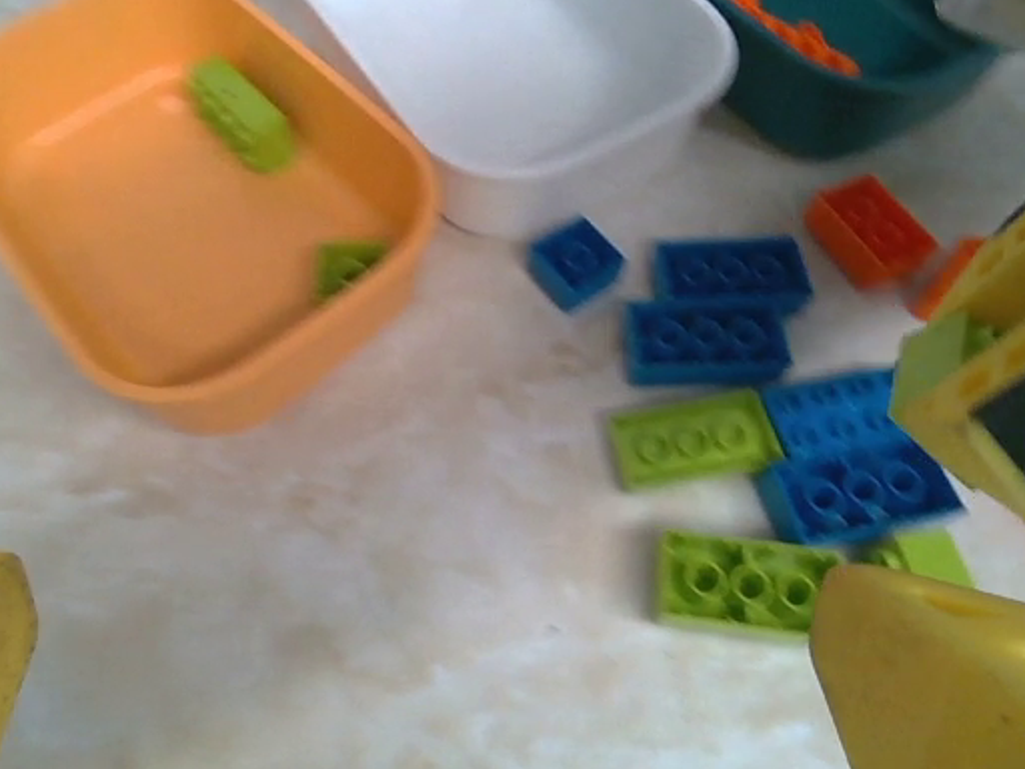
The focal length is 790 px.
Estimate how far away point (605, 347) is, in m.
0.355
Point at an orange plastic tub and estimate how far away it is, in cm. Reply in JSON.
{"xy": [161, 255], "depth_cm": 38.8}
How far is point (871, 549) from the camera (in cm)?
28.9
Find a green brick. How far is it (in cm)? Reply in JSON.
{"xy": [255, 129], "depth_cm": 38.7}
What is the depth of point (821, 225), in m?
0.371
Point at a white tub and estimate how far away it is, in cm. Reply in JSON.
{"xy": [531, 43], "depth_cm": 45.6}
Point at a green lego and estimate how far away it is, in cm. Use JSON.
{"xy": [713, 435], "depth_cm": 31.8}
